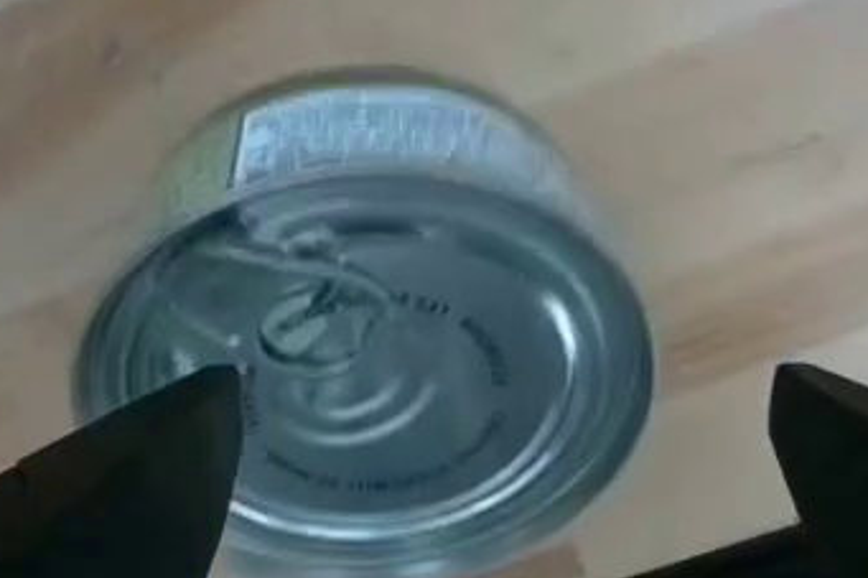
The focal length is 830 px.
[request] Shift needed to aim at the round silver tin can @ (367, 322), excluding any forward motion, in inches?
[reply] Left by 0.8 in, then up by 0.2 in.
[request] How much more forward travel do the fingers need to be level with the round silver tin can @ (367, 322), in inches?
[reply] 0.5 in.
